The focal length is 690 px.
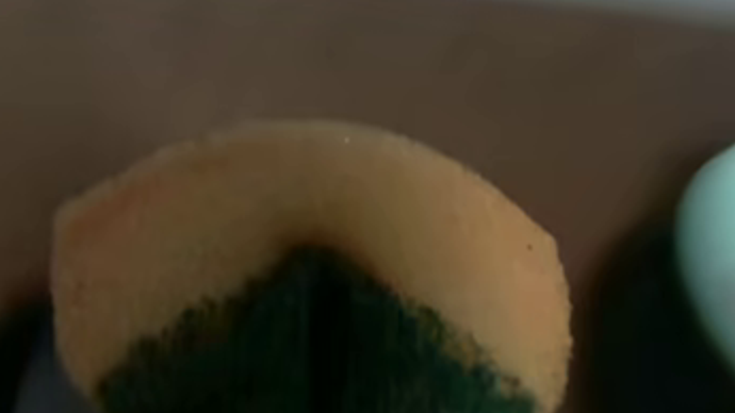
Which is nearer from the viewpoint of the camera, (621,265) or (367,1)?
(621,265)

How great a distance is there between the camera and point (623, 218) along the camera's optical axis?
452 millimetres

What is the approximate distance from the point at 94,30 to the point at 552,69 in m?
0.322

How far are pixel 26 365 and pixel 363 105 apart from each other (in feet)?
0.807

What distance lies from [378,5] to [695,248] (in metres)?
0.261

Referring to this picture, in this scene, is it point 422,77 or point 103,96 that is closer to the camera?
point 103,96

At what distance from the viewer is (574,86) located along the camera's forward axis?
513 millimetres

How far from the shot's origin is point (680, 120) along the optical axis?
527mm

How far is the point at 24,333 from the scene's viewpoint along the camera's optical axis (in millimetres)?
295

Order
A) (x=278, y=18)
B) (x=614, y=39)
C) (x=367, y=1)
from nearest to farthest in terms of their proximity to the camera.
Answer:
(x=278, y=18) < (x=367, y=1) < (x=614, y=39)

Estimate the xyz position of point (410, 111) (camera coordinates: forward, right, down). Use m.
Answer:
(0.448, 0.027, -0.062)

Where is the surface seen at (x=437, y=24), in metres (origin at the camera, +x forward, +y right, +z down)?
(0.506, 0.051, -0.134)

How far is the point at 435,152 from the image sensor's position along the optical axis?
0.436 metres

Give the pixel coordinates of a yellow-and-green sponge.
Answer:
[312,305]

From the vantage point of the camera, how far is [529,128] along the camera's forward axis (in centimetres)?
47.3

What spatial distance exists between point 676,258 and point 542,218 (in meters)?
0.080

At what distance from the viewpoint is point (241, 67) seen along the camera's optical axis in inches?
16.77

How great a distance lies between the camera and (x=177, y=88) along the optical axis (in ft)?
1.320
